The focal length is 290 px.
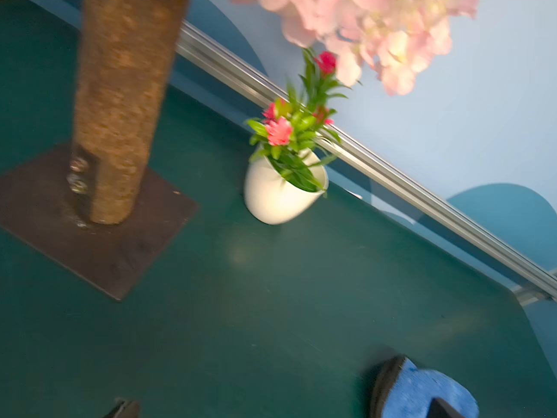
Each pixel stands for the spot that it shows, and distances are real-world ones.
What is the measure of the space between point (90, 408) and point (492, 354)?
573 millimetres

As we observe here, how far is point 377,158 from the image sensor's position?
483mm

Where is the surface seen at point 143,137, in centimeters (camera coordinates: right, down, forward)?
(-9.8, -4.8, 21.4)

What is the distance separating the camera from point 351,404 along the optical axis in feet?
0.95

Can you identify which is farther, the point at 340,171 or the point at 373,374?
the point at 340,171

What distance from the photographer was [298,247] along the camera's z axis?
0.38 metres

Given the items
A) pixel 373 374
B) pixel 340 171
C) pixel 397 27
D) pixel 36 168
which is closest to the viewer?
pixel 397 27

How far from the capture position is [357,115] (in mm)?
474

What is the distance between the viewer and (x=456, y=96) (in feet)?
1.43

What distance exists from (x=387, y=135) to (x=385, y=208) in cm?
14.1

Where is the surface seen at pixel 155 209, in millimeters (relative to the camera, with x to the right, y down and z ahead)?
(-128, 1, 302)

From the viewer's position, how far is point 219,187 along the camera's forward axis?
14.40 inches

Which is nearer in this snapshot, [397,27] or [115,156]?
[397,27]

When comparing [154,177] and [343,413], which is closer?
[343,413]

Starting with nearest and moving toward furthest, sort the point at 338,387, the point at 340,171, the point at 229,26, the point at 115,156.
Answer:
the point at 115,156
the point at 338,387
the point at 229,26
the point at 340,171

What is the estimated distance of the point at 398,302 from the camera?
1.373 ft

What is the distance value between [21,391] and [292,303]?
23.0 cm

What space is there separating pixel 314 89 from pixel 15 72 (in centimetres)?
31.1

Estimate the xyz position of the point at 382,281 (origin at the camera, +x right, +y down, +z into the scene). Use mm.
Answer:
(157, 103, 427)

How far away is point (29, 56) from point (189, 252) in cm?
27.6

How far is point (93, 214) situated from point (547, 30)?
1.840ft

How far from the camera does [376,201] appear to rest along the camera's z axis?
555 millimetres

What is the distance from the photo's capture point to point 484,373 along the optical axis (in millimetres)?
430
